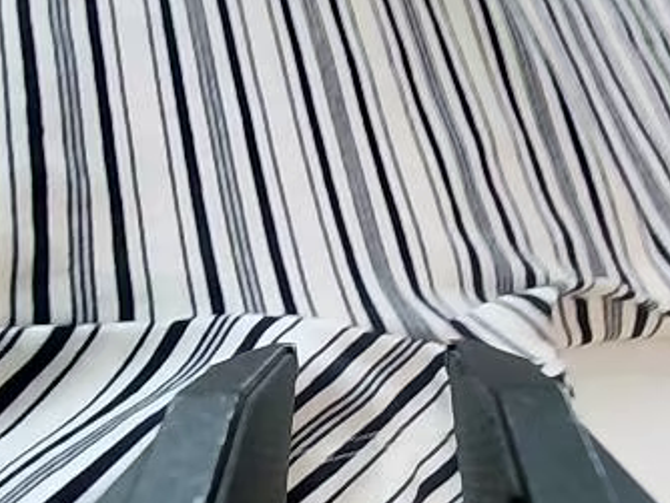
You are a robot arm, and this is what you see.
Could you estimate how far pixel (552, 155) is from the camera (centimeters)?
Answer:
Pixel (552, 155) sits 21 centimeters from the camera.
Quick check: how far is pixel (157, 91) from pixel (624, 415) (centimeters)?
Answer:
The real-world distance between pixel (157, 91) and pixel (624, 415) is approximately 16 centimeters.
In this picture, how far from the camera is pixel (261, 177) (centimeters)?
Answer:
Pixel (261, 177) is at a depth of 18 centimeters.
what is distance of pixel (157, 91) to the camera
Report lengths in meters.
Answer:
The camera is separated from pixel (157, 91) by 0.18 meters.
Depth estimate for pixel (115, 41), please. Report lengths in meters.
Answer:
The depth of pixel (115, 41) is 0.19 meters.
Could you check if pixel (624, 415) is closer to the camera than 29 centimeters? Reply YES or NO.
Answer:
YES
